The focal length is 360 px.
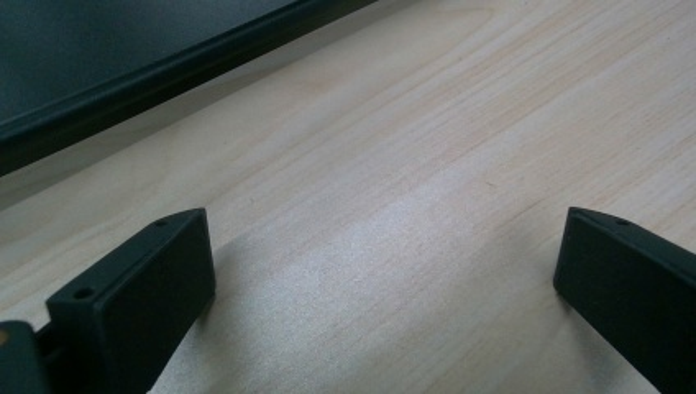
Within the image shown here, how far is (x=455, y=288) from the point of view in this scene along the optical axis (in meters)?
0.113

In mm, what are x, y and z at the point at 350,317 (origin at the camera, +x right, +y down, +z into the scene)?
(1, 37, 109)

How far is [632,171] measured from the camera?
127 millimetres

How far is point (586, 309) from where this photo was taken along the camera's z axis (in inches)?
3.16

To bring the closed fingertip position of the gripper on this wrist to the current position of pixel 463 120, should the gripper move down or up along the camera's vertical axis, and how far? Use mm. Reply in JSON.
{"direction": "up", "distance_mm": 37}

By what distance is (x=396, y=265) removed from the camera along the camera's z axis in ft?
0.379

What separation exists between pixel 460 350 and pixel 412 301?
0.019 metres

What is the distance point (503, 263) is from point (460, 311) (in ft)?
0.070

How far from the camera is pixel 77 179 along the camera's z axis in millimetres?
127

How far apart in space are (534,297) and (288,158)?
9.4 centimetres

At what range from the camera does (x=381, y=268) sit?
11.5 centimetres

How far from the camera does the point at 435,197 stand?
12.4 cm

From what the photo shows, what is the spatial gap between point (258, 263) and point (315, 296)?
0.021 m

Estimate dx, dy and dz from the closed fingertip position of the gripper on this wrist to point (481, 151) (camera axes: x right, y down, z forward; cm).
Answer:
(4.0, -2.4, 1.8)

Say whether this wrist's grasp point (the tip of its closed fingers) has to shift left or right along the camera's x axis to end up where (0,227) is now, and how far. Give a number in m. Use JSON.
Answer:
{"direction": "left", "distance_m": 0.126}

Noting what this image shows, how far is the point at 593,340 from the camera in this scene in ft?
0.309

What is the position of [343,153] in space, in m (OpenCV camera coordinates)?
(-0.002, -0.016, 0.129)

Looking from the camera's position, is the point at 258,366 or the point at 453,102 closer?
the point at 258,366

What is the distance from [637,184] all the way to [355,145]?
0.103 m

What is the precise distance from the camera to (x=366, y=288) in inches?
4.43

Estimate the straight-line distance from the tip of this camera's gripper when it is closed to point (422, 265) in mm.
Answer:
21

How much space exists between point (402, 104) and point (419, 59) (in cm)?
2.5

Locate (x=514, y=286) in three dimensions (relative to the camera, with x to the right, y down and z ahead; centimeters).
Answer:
(5.3, 2.8, 11.3)
